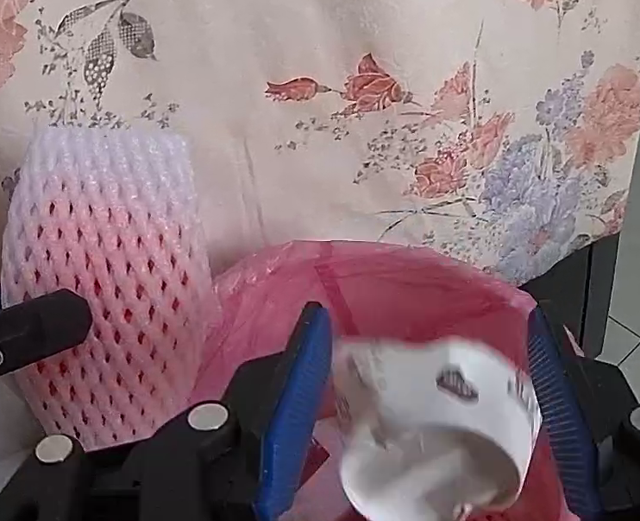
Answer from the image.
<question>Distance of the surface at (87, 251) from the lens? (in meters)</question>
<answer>0.168m</answer>
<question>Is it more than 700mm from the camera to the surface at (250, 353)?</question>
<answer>no</answer>
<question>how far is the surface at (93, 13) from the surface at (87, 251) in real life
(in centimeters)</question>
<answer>16.3cm</answer>
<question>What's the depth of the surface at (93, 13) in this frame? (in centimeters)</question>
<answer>25.3cm</answer>
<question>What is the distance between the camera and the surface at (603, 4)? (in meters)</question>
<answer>0.405m</answer>
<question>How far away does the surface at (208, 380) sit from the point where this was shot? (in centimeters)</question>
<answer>32.0cm</answer>
